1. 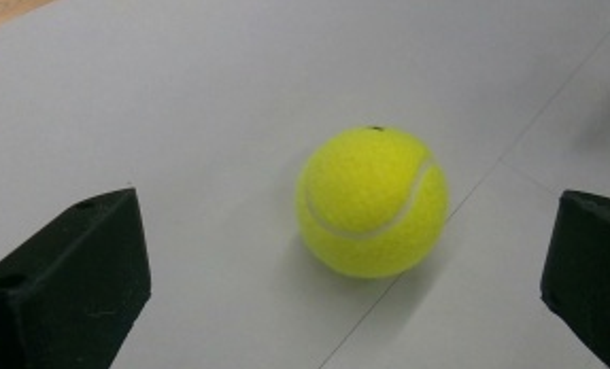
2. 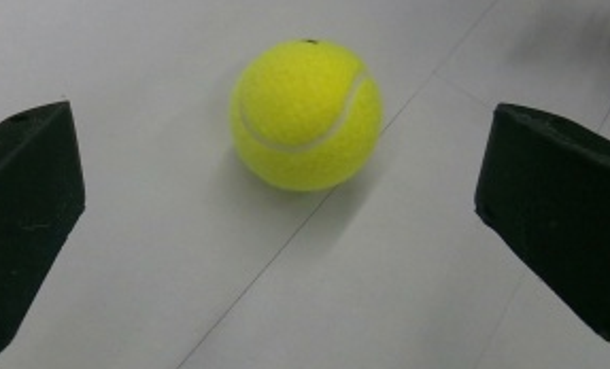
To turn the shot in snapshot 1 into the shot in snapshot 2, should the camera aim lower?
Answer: Yes.
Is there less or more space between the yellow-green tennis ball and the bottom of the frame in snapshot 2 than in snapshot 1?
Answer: More.
